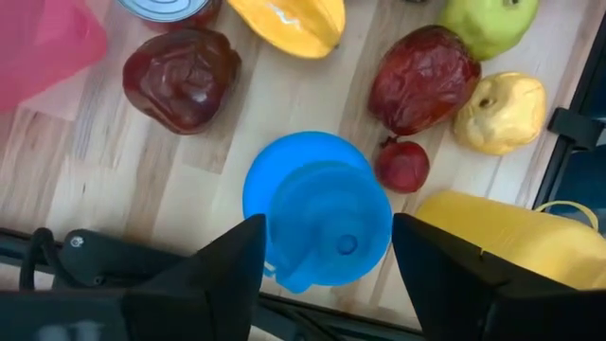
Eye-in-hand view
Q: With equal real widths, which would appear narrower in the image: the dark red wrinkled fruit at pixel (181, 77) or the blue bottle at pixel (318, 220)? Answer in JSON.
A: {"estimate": "the dark red wrinkled fruit"}
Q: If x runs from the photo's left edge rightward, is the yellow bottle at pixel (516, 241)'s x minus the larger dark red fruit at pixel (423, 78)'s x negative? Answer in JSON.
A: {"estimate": "no"}
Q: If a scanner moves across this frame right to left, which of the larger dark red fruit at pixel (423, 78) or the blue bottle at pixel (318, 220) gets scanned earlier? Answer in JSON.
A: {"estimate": "the larger dark red fruit"}
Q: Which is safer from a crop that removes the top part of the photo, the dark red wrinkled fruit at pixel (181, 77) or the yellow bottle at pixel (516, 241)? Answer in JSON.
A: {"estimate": "the yellow bottle"}
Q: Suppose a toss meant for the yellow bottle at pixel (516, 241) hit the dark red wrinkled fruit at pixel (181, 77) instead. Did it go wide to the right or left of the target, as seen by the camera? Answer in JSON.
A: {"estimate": "left"}
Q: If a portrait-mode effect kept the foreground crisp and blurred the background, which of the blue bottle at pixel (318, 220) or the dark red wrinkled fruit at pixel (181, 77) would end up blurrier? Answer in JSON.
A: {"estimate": "the dark red wrinkled fruit"}
